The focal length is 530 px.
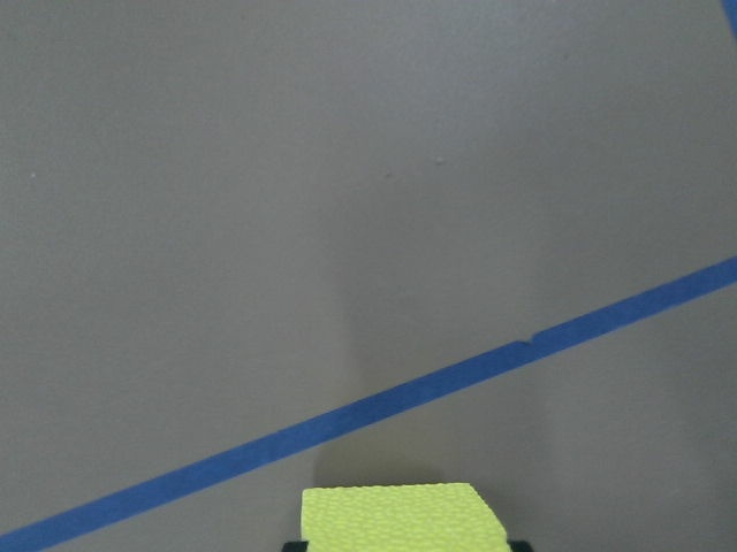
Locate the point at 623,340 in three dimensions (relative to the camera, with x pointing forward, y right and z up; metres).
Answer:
(0.216, 0.103, -0.025)

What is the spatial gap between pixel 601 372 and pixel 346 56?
0.16 metres

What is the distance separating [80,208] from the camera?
0.20 metres

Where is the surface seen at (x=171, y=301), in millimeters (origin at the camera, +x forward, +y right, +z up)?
(200, -74, -9)

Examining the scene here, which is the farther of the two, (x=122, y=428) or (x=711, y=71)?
(x=711, y=71)

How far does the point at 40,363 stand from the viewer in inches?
7.64

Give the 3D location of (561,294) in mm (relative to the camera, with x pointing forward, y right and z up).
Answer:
(214, 77, -7)

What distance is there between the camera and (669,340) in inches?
8.57

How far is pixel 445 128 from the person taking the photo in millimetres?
213

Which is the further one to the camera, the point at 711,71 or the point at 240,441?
the point at 711,71

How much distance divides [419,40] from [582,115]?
0.07 metres

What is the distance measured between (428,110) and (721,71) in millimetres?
129

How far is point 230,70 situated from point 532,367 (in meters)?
0.17

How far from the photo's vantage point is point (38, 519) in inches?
7.52

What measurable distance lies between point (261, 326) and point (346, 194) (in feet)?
0.20

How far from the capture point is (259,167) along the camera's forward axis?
20.5cm

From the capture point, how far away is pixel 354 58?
0.21 m

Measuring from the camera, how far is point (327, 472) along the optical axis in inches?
7.95

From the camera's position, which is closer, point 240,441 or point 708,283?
point 240,441

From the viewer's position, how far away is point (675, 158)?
222 mm

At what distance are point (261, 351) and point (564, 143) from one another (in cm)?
14.7
